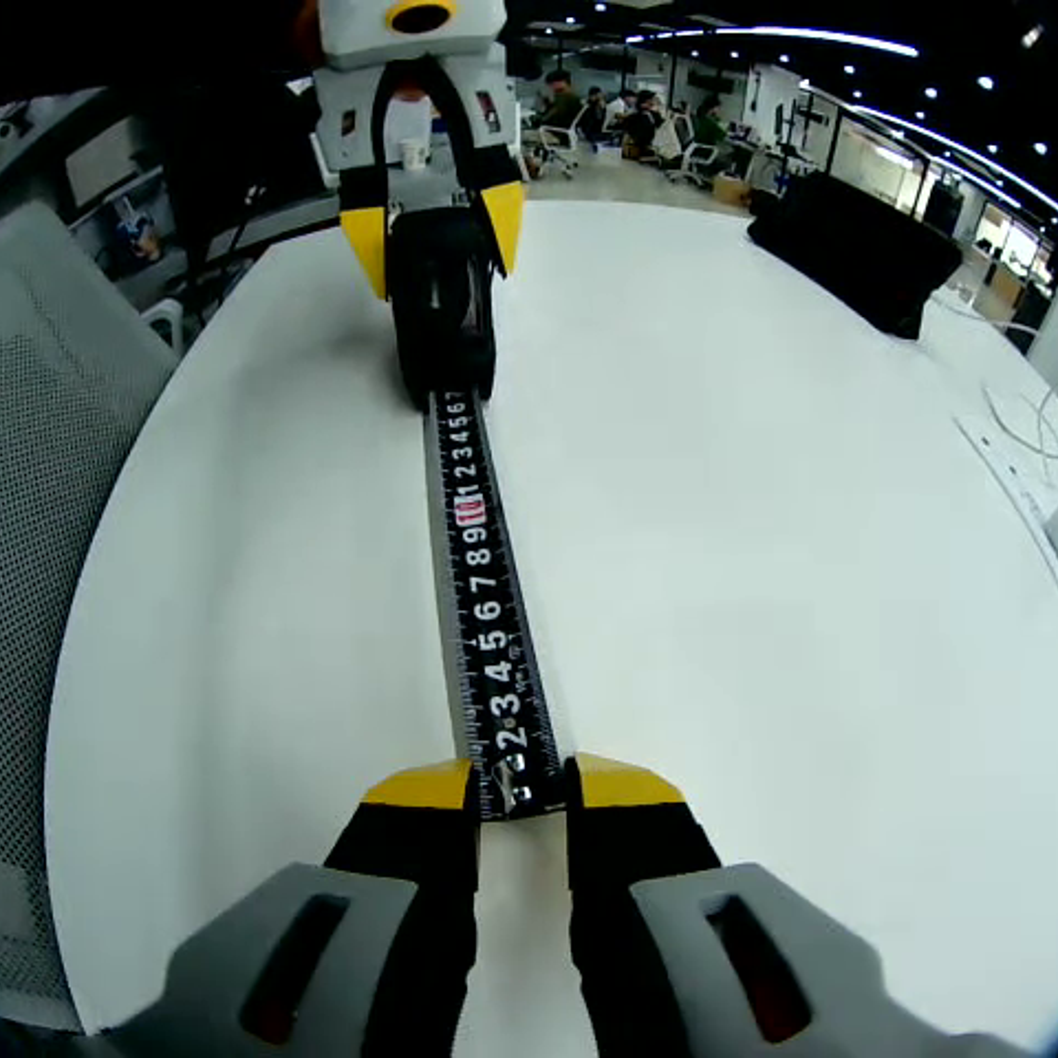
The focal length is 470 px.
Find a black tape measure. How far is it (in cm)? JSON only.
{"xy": [488, 649], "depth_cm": 13.9}
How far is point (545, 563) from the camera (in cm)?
16.4
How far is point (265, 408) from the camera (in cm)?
22.4
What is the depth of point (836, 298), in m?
0.334
